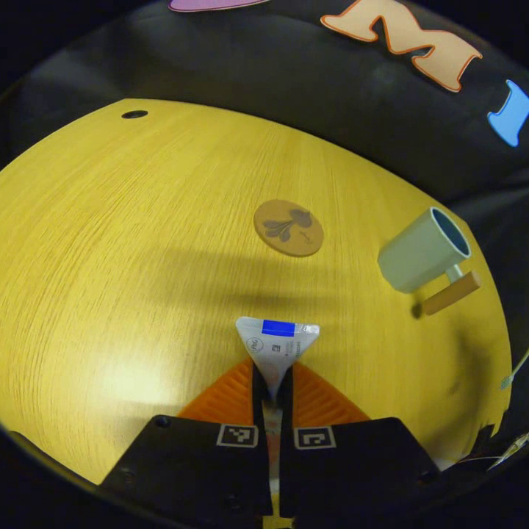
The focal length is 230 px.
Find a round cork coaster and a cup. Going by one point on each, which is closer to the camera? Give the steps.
Round cork coaster: pixel (289, 228), depth ≈ 27.1 cm
Cup: pixel (426, 252), depth ≈ 22.2 cm
Comparison: 22.2 < 27.1
Closer to the camera: cup
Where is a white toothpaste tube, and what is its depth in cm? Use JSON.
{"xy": [275, 340], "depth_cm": 13.1}
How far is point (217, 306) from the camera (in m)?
0.19
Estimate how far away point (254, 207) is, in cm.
27.2
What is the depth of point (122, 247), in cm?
18.2
